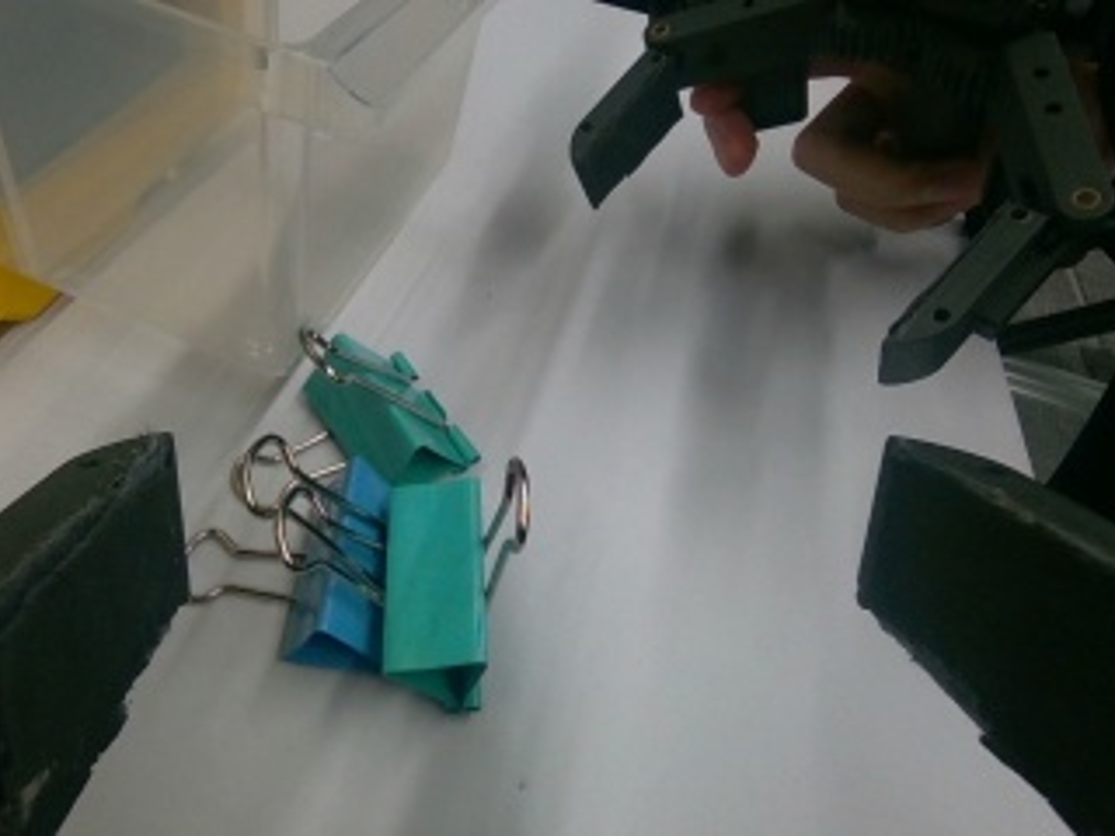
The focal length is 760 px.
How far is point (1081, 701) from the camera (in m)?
0.065
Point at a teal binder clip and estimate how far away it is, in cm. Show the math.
Pixel: (437, 593)
Edge pixels: (449, 708), (460, 479)
Apparent size = √((460 − 449)² + (708 − 479)²) = 229 px
Real size ≈ 4.7 cm
Distance = focal length × real size ÷ apparent size = 760 × 4.7 ÷ 229 = 15.6 cm
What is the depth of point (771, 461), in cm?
21.6
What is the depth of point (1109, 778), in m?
0.063
